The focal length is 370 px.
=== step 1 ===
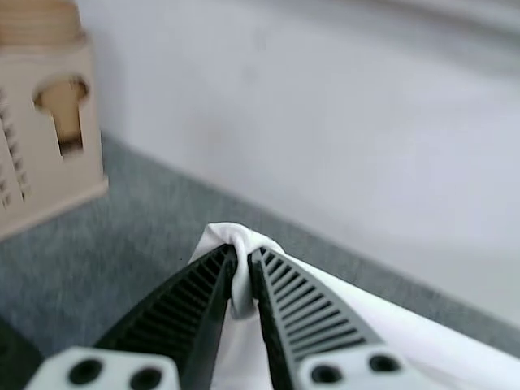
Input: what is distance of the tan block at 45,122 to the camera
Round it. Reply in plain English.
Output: Looks like 26 centimeters.
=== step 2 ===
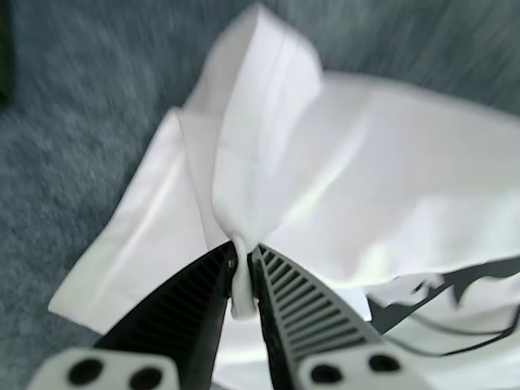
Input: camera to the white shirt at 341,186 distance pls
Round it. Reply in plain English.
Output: That's 18 centimeters.
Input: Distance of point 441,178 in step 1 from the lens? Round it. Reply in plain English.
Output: Roughly 31 centimeters from the viewpoint.
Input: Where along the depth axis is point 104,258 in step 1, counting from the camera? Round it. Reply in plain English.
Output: I'd say 29 centimeters.
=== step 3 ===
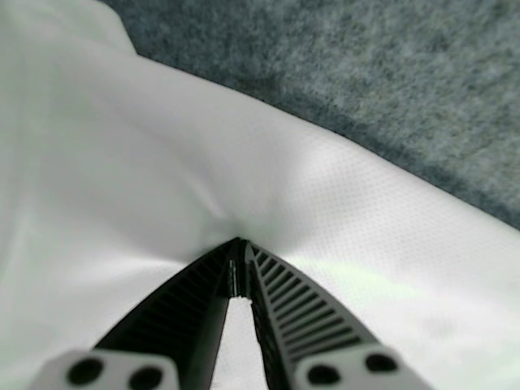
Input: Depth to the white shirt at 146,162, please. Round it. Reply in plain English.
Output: The white shirt at 146,162 sits about 12 centimeters away.
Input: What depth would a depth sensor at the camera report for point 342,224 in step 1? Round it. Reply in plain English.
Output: About 37 centimeters from the camera.
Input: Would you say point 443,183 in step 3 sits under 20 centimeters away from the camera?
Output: yes
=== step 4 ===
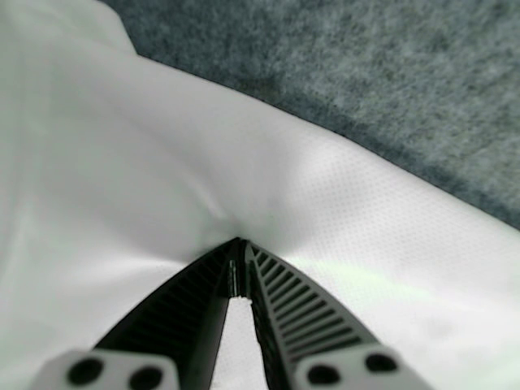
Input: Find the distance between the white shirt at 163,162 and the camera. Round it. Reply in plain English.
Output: The white shirt at 163,162 sits about 12 centimeters away.
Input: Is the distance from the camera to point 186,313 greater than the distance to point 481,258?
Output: no
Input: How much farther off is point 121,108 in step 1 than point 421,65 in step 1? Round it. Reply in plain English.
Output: I'd say 15 centimeters.
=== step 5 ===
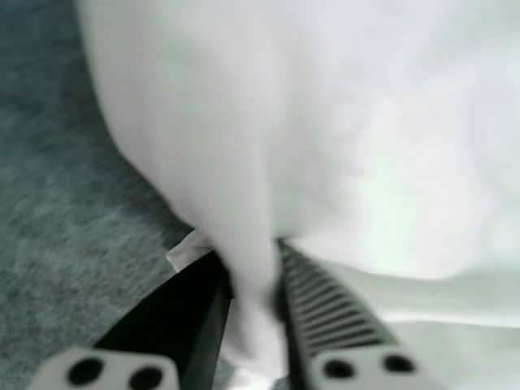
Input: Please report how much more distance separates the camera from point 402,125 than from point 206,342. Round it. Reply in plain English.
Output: It's 3 centimeters deeper.
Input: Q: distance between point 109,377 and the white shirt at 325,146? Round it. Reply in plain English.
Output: My estimate is 10 centimeters.
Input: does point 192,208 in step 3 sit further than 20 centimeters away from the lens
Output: no
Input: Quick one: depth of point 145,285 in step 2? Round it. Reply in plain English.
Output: About 20 centimeters.
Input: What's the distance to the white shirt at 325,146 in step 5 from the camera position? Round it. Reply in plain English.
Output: Close to 14 centimeters.
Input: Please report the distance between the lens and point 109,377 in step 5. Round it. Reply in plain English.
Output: 9 centimeters or so.
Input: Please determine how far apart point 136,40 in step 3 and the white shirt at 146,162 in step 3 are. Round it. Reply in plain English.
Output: I get 4 centimeters.
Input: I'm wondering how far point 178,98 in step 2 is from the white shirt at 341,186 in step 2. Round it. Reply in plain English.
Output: Roughly 9 centimeters in a straight line.
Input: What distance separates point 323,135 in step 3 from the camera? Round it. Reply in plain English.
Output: About 12 centimeters.
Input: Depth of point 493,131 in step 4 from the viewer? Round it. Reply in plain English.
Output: That's 11 centimeters.
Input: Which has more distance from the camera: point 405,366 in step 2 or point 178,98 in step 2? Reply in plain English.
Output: The more distant is point 178,98 in step 2.
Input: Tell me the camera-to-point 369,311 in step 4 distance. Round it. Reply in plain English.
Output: It's roughly 14 centimeters from the lens.
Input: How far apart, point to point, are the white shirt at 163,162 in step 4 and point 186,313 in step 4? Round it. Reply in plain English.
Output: Just about 5 centimeters.
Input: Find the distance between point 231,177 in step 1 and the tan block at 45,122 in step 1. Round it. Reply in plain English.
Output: About 19 centimeters apart.
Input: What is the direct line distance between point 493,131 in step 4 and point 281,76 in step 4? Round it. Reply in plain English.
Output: Close to 6 centimeters.
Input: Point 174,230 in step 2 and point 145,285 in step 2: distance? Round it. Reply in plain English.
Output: Estimated: 3 centimeters.
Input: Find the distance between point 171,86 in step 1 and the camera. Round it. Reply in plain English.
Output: Its depth is about 38 centimeters.
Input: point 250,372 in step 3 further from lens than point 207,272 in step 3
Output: yes
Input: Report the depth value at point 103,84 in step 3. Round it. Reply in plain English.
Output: Roughly 11 centimeters.
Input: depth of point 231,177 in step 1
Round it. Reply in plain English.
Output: 40 centimeters or so.
